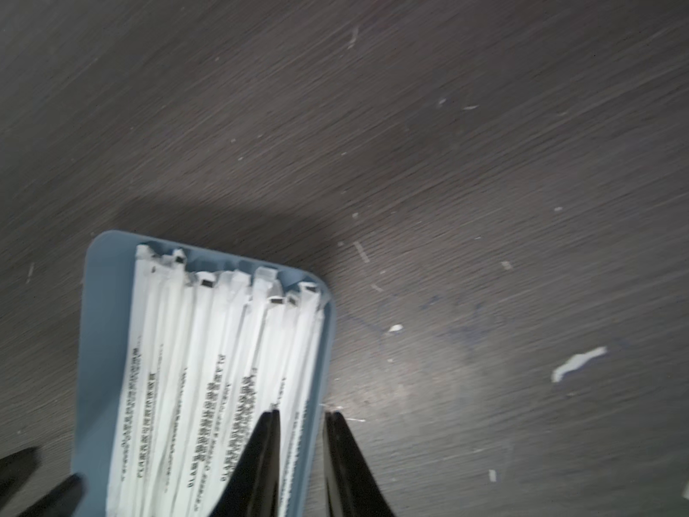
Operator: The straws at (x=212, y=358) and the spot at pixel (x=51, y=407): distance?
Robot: about 208 millimeters
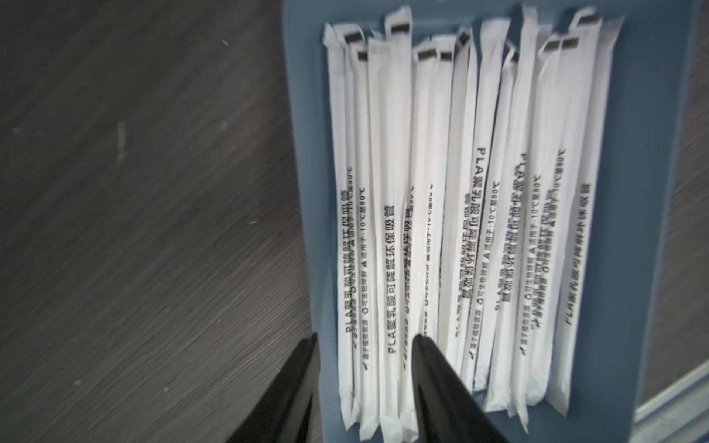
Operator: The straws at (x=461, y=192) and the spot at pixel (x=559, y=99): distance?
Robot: about 73 millimeters
